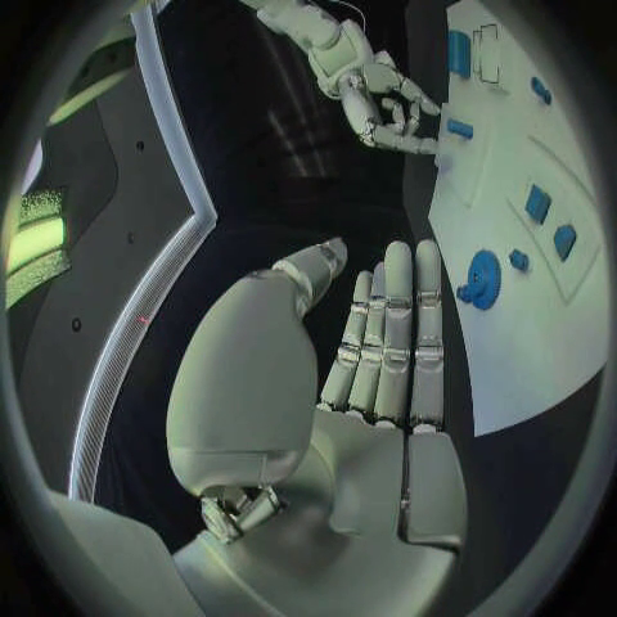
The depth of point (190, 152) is 1398 millimetres.
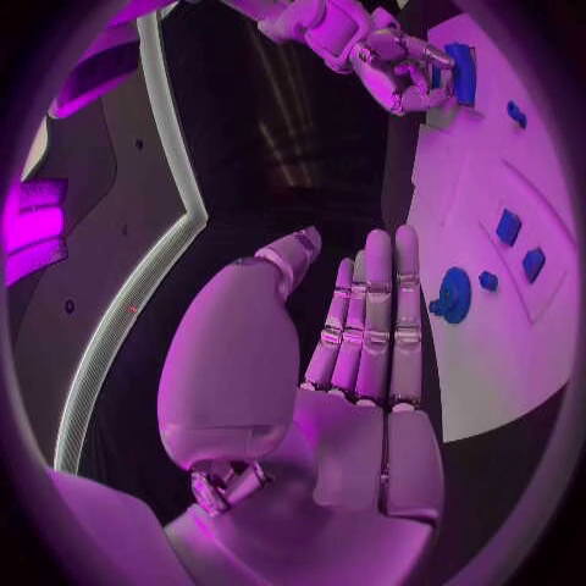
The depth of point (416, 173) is 249 millimetres.
